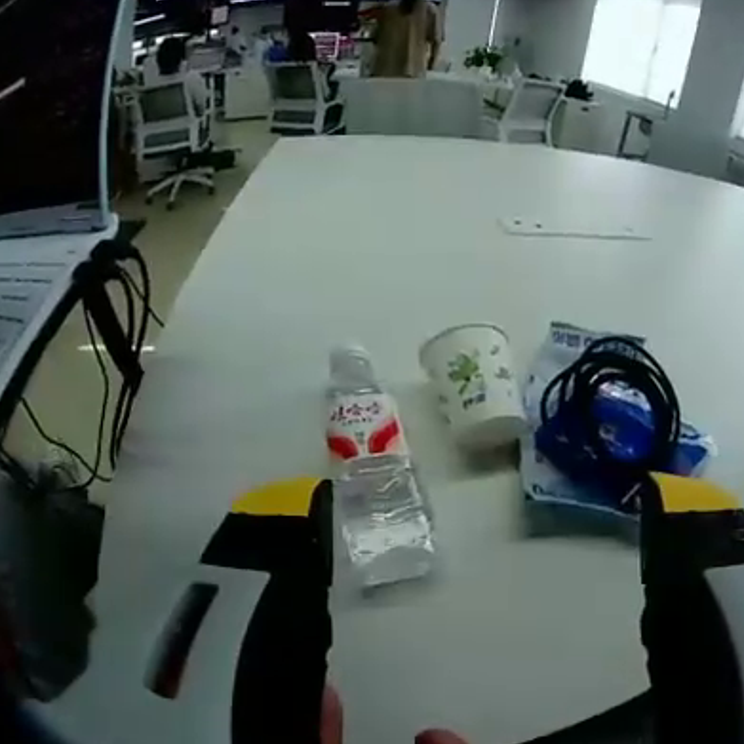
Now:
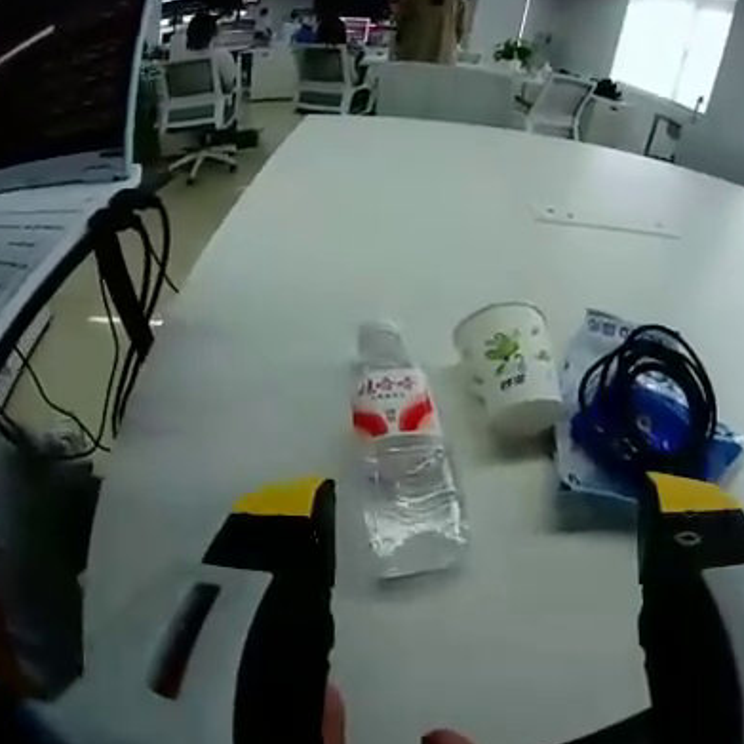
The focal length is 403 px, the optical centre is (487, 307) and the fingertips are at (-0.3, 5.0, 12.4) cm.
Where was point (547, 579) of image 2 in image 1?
[517, 583]
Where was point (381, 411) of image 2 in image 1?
[351, 435]
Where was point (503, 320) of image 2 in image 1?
[464, 341]
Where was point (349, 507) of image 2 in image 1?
[337, 514]
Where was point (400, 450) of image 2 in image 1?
[370, 470]
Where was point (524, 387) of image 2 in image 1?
[484, 405]
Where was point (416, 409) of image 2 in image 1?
[384, 432]
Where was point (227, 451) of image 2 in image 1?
[215, 476]
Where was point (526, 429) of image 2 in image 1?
[490, 443]
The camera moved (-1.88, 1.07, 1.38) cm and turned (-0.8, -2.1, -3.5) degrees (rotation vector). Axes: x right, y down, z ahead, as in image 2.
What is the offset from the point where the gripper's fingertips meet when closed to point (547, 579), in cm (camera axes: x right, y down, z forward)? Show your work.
In image 1: (517, 583)
Lens distortion: too large to triangulate
Depth ≈ 19.1 cm
Right of the camera ≈ 3.4 cm
Down from the camera ≈ 15.7 cm
From the fingertips = (right, down, depth) - fingertips = (3.4, 15.7, 19.1) - (-0.3, 5.0, 12.4) = (3.7, 10.7, 6.7) cm
Is that point where the fingertips would close? no
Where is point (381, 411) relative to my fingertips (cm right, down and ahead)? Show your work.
In image 1: (351, 435)
Lens distortion: too large to triangulate
Depth ≈ 20.6 cm
Right of the camera ≈ -5.7 cm
Down from the camera ≈ 5.6 cm
From the fingertips = (right, down, depth) - fingertips = (-5.7, 5.6, 20.6) - (-0.3, 5.0, 12.4) = (-5.4, 0.6, 8.2) cm
Is that point where the fingertips would close? no
